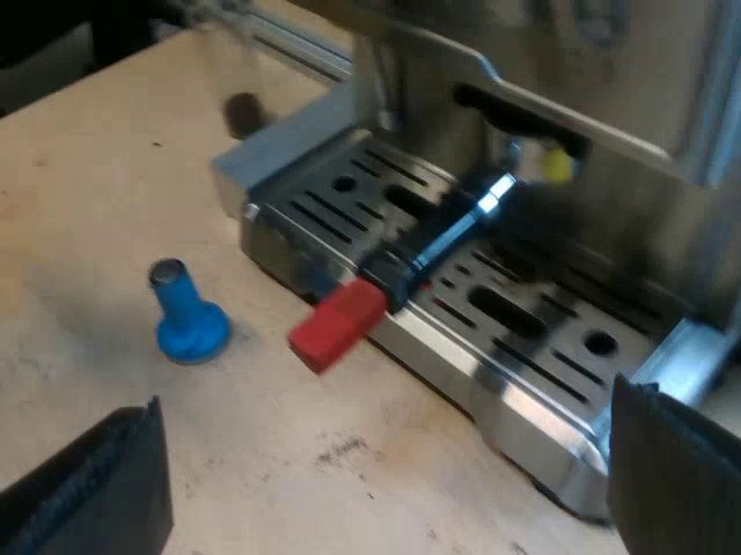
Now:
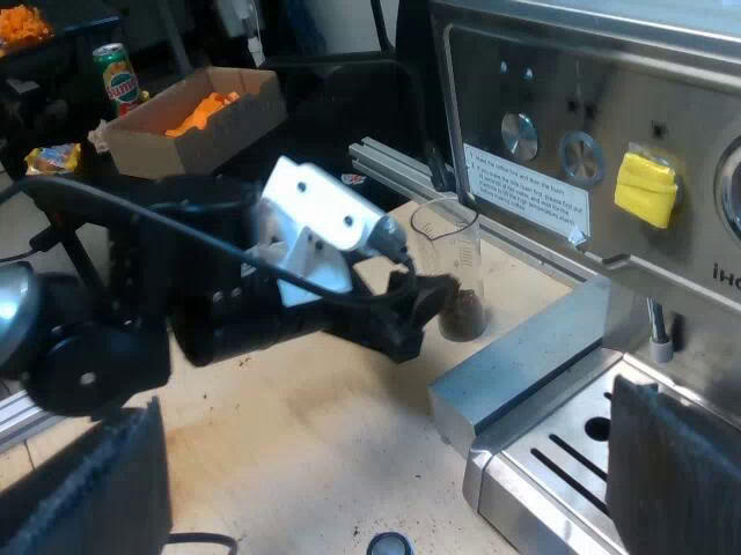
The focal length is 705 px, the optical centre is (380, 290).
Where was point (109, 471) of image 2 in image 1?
on the gripper
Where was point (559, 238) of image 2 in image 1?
out of view
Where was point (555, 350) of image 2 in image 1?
[315, 133]
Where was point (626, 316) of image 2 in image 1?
[366, 96]
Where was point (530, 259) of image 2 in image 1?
[306, 71]
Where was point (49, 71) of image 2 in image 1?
out of view
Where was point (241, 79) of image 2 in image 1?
out of view
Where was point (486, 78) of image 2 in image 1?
out of view
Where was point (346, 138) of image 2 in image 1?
out of view
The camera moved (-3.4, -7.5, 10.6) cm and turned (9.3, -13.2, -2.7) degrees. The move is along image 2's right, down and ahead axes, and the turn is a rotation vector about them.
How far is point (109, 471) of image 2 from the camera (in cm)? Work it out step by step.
Match in image 1: it moves with the camera, so can't triangulate
Estimated depth ≈ 8.2 cm
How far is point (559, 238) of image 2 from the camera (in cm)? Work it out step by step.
Match in image 1: out of view, so can't triangulate
Estimated depth ≈ 28.1 cm
